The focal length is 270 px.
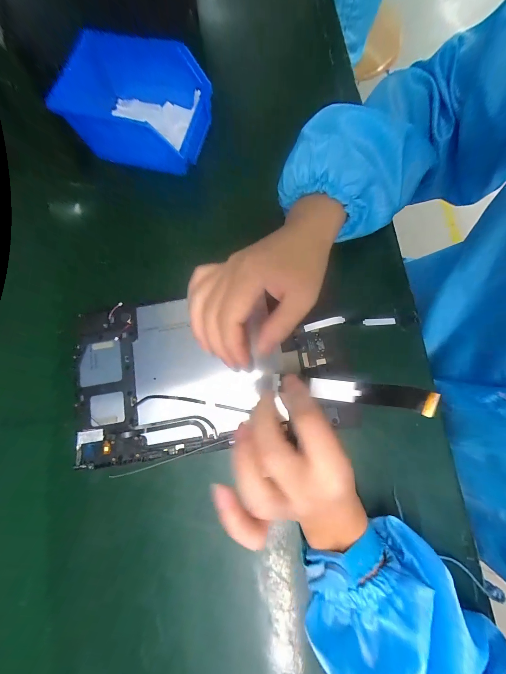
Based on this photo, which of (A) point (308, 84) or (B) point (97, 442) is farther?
(A) point (308, 84)

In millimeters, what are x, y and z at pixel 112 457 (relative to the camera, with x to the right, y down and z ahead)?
(-127, 109, 242)

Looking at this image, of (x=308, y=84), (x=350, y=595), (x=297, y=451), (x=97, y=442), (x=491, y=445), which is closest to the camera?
(x=297, y=451)

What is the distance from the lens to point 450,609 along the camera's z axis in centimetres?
17.9

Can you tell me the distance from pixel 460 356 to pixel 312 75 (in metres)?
0.417

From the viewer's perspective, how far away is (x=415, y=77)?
0.785 feet

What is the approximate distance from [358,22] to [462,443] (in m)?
0.898

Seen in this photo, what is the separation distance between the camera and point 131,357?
262mm

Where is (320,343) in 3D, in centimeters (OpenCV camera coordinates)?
(6.4, 0.6, 25.3)

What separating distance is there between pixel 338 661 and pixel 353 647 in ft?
0.041

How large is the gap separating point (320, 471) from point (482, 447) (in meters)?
0.164

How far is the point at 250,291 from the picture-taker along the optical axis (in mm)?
187

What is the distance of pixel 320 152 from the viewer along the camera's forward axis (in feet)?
0.734

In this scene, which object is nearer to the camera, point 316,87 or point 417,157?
point 417,157

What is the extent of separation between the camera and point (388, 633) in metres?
0.173

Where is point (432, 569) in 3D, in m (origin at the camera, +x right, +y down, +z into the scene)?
(0.133, 0.172, 0.197)

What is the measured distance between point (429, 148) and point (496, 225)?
9.4 cm

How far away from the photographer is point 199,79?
300 millimetres

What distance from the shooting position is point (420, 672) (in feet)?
0.506

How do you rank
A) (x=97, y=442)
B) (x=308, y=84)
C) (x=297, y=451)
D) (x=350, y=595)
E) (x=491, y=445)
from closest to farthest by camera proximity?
1. (x=297, y=451)
2. (x=350, y=595)
3. (x=491, y=445)
4. (x=97, y=442)
5. (x=308, y=84)

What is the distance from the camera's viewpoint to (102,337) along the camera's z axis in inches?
10.53

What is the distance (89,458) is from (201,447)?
103 millimetres
